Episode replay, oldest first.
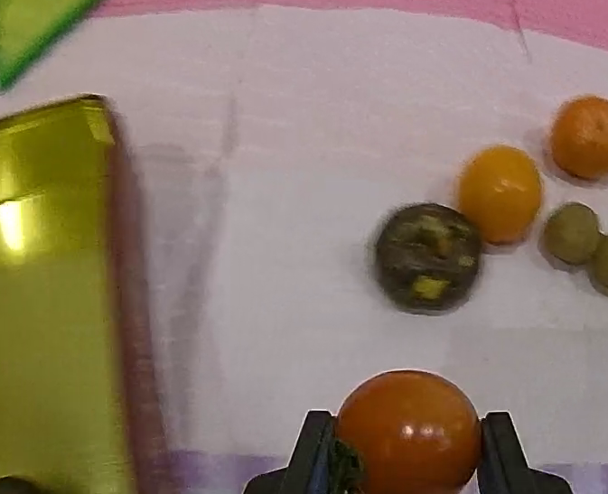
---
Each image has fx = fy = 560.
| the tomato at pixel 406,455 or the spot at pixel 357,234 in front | The tomato at pixel 406,455. |
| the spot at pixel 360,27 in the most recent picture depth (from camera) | 294 mm. |
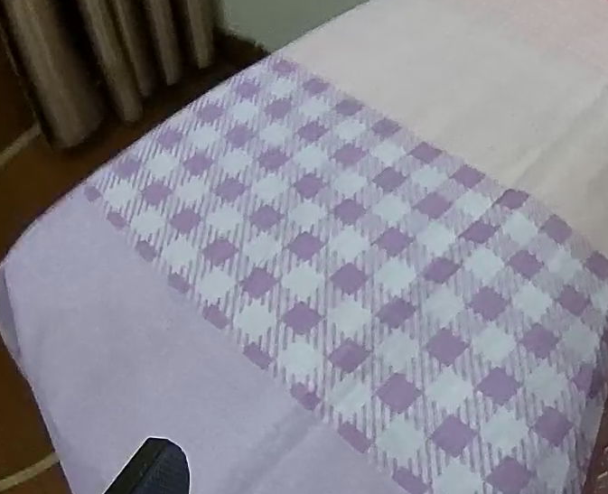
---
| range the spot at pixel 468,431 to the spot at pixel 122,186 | 199 mm. |
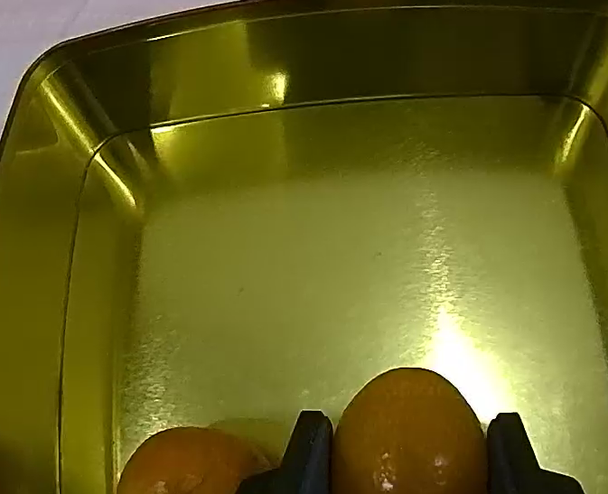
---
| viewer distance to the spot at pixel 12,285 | 132 mm. |
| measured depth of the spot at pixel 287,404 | 140 mm. |
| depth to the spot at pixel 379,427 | 106 mm. |
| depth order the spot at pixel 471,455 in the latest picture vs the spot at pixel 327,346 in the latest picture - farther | The spot at pixel 327,346 in the latest picture. |
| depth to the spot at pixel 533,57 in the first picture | 279 mm. |
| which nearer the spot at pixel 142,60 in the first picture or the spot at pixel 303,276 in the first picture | The spot at pixel 303,276 in the first picture. |
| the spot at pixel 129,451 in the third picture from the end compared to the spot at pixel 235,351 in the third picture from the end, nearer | The spot at pixel 129,451 in the third picture from the end. |
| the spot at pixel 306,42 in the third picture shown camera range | 150 mm. |
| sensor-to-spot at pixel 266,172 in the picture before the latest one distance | 269 mm. |
